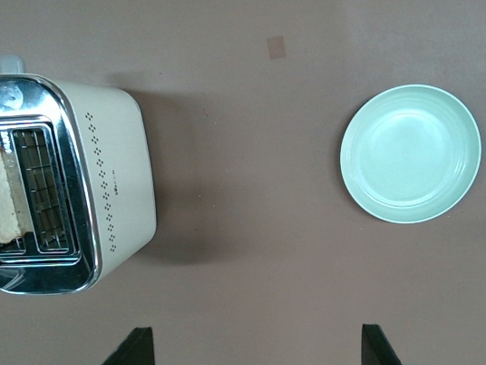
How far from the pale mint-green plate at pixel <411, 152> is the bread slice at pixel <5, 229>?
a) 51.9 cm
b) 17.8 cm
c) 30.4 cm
a) 51.9 cm

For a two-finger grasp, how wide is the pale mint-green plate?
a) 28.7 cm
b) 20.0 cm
b) 20.0 cm

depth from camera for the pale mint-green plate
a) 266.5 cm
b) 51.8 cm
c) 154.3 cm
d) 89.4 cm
b) 51.8 cm

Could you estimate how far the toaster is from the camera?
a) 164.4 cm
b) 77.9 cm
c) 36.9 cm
c) 36.9 cm

